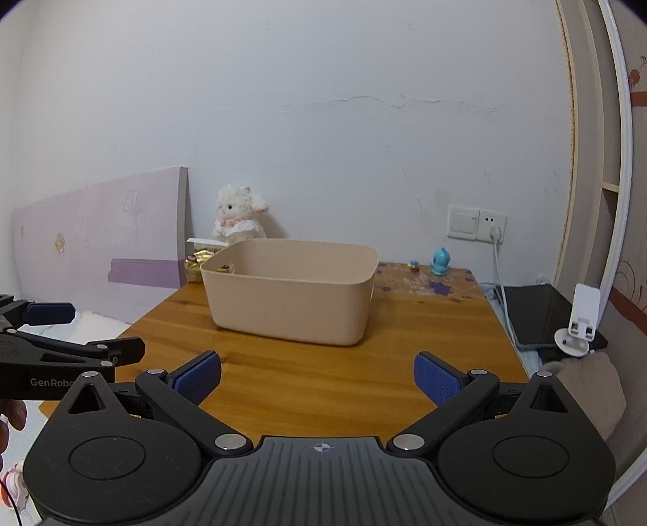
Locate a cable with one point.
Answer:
(497, 256)

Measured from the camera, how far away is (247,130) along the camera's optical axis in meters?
0.77

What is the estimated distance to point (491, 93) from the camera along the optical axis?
599mm

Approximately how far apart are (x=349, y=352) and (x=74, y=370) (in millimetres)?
409

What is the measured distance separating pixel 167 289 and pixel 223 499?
3.262ft

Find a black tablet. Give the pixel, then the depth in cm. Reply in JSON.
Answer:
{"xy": [542, 312], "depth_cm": 62.9}

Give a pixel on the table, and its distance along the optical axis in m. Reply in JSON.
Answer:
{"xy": [441, 323], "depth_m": 0.543}

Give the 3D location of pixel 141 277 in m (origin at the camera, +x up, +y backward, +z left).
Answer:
(0.022, -0.912, 0.628)

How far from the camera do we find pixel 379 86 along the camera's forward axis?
66.2 cm

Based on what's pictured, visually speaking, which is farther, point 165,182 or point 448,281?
point 165,182

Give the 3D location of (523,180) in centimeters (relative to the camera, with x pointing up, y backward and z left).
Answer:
(29.1, -67.7, -56.5)

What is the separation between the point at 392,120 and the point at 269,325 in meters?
0.60

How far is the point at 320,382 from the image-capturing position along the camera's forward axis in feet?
1.34

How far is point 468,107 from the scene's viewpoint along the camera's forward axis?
63.5 centimetres

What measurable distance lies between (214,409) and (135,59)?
45.82 inches

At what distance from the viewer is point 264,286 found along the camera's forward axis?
0.45m

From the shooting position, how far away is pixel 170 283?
892mm

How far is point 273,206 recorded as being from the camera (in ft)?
2.80

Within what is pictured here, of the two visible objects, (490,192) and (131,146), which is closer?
(490,192)

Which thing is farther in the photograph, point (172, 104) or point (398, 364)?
point (172, 104)
